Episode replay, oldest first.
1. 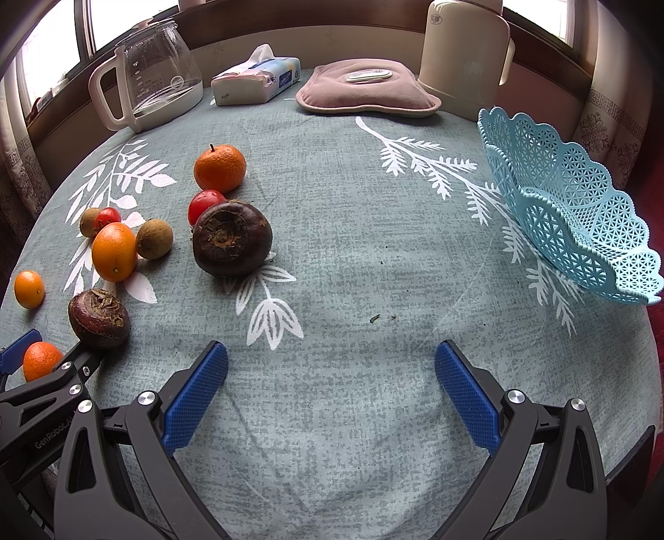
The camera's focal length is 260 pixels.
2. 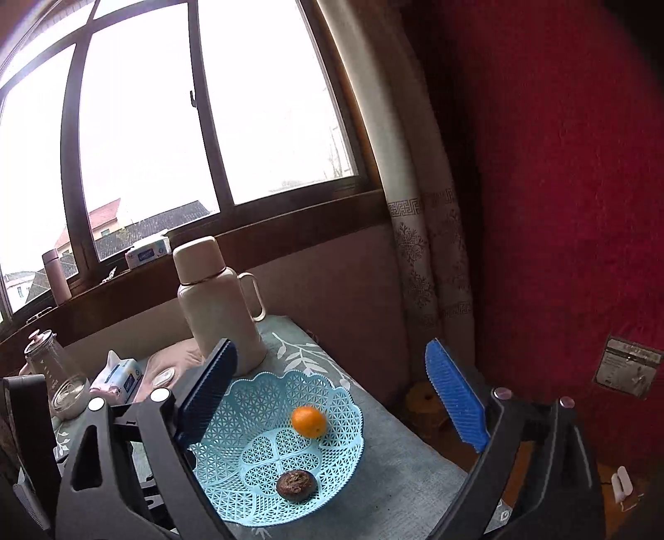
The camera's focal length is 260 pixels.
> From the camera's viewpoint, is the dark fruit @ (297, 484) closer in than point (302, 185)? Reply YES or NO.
YES.
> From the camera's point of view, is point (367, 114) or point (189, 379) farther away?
Point (367, 114).
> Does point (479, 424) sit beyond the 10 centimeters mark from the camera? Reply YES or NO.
NO.
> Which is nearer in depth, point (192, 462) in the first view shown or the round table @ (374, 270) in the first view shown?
Point (192, 462) in the first view shown.
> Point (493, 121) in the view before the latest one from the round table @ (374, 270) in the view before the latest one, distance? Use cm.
17.9 centimeters.
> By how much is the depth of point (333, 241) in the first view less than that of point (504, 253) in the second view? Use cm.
56.6 centimeters.
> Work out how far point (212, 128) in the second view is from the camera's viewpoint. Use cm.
66.1 centimeters.
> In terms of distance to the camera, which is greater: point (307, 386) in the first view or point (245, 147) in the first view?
Point (245, 147) in the first view.
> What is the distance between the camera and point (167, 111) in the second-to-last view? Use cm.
28.6 centimeters.
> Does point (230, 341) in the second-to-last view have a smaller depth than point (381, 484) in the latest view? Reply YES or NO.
YES.
